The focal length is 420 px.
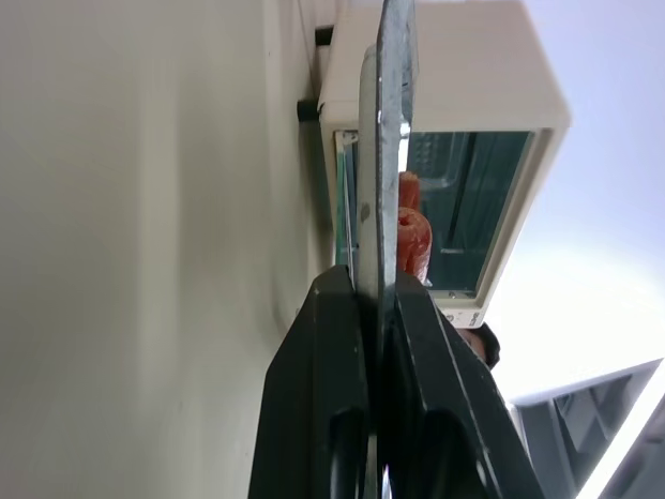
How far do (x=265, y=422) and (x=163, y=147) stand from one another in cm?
7.0

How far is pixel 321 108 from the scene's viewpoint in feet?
0.927

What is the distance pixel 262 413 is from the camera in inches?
2.40

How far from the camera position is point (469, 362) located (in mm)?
64

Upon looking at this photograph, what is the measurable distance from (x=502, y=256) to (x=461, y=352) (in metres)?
0.425

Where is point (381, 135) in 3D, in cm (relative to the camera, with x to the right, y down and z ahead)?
(0.8, -1.8, 6.8)

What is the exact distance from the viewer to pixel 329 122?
10.83 inches

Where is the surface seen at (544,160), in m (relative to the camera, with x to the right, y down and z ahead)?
(0.161, -0.068, 0.321)

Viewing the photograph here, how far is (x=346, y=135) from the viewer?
0.284 metres

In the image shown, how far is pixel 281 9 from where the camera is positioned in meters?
0.220

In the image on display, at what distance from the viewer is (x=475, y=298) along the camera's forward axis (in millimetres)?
530

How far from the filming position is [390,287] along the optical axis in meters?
0.071

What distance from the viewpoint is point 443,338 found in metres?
0.064

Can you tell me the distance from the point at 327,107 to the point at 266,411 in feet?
0.801

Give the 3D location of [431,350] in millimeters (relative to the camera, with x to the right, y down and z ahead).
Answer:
(14, 15, 62)
